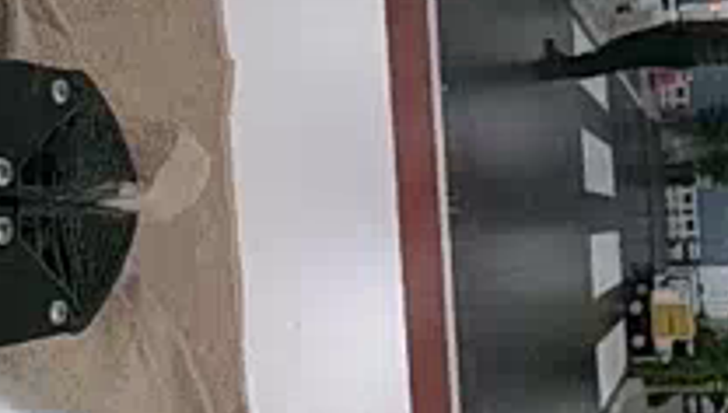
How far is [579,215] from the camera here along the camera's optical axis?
6102 millimetres

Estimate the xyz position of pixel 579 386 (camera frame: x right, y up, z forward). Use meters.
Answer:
(1.599, -1.337, 5.600)

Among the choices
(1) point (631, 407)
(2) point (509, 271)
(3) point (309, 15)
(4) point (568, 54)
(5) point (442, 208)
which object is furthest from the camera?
(1) point (631, 407)

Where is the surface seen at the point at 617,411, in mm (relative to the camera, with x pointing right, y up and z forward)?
(2244, -1810, 6653)

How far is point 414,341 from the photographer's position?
2.85 m

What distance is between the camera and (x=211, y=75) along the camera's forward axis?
0.38m

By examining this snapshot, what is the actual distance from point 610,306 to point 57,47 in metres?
7.33

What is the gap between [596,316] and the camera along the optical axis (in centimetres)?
645.5

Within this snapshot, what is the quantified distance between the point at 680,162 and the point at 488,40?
29.244 ft

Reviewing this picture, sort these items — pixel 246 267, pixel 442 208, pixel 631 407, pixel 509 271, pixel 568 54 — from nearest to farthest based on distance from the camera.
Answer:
pixel 246 267
pixel 442 208
pixel 509 271
pixel 568 54
pixel 631 407

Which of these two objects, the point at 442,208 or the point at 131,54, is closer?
the point at 131,54

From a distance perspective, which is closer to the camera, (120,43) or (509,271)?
(120,43)

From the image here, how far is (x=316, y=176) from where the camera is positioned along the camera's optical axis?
0.48 m

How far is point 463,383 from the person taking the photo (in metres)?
3.31

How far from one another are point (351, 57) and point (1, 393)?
0.34 meters

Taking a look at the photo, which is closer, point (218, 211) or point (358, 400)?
point (218, 211)

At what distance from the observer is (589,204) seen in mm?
6614

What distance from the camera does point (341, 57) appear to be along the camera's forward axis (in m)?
0.53

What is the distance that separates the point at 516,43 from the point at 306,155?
13.876 ft

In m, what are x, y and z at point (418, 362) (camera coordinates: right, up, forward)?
(0.206, -0.586, 2.865)

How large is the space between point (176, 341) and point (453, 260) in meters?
3.00

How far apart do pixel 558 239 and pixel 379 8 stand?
489.6cm

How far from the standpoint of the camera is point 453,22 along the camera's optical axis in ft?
11.29
